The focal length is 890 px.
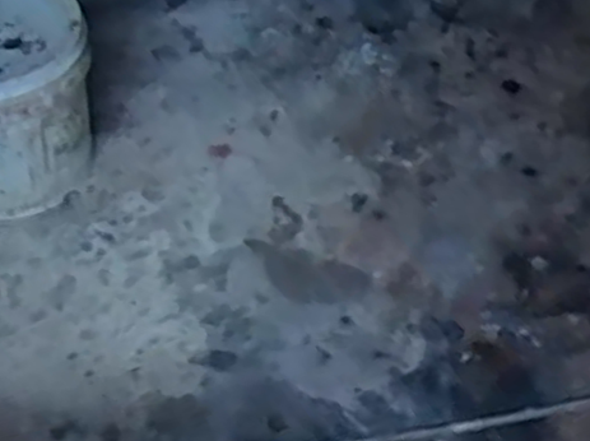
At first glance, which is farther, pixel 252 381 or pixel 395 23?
pixel 395 23

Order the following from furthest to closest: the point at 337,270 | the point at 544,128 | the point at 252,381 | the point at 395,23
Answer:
1. the point at 395,23
2. the point at 544,128
3. the point at 337,270
4. the point at 252,381

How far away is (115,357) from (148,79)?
1.309ft

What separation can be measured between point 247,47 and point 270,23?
0.055 meters

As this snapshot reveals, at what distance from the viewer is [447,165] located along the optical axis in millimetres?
920

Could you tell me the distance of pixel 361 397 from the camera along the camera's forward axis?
2.416 ft

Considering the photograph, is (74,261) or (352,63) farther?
(352,63)

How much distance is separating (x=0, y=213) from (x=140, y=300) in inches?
6.89

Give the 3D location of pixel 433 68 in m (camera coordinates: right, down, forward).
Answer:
(0.160, -0.176, 1.041)

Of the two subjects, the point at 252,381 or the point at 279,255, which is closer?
the point at 252,381

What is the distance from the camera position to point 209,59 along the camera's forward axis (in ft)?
3.448

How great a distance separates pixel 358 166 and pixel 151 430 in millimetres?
362

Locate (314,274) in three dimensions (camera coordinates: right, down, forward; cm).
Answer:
(1.8, 5.1, 82.9)

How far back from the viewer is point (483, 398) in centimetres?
73.0

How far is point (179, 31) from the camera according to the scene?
3.638 ft

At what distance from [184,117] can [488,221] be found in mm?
348

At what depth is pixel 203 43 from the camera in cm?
107.0

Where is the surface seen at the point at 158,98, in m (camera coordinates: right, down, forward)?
(-0.154, -0.137, 1.002)

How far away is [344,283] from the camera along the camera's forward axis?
820 mm

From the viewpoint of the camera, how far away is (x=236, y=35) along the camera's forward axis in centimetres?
109.3

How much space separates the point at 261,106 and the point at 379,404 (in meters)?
0.396

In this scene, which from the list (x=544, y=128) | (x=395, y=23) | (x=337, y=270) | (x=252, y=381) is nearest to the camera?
(x=252, y=381)

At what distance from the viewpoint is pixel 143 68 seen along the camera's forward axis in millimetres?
1062
